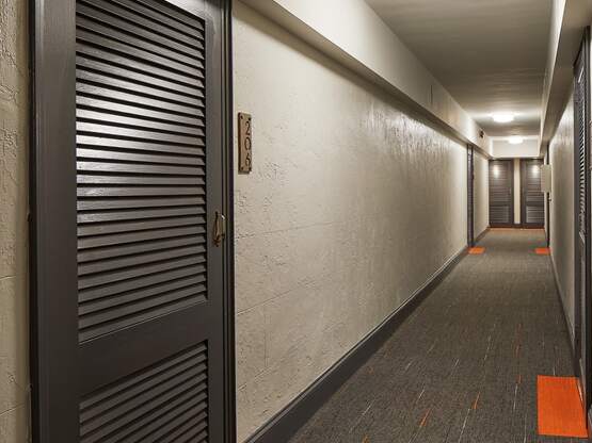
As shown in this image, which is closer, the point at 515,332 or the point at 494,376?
the point at 494,376

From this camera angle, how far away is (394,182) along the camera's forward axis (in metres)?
5.56

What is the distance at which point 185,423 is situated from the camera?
2238 mm

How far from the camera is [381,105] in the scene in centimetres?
509

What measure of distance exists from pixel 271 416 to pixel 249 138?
1279 mm

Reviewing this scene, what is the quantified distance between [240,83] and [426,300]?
15.5 feet

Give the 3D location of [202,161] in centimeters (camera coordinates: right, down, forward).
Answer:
(-34, -22, 233)

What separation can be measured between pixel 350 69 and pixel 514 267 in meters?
6.22

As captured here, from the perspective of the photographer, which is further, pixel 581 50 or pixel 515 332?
pixel 515 332

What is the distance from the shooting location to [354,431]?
10.5 ft

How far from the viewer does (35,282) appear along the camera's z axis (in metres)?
1.51

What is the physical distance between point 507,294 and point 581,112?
3.71 m

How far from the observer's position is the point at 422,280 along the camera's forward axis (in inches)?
275

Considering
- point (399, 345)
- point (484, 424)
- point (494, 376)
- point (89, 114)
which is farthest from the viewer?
point (399, 345)

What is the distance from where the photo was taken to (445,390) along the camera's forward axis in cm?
385

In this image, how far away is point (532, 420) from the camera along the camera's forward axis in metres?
3.34

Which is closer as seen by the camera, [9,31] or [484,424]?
[9,31]

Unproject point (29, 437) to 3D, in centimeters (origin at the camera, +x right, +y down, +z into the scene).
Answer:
(-62, 51, 152)

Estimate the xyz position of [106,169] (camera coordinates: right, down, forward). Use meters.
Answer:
(-0.53, -0.14, 1.81)

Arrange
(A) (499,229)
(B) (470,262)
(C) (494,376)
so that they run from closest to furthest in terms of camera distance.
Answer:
1. (C) (494,376)
2. (B) (470,262)
3. (A) (499,229)

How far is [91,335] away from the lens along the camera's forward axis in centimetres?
174

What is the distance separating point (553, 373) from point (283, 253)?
2.24 metres

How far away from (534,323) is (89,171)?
4885mm
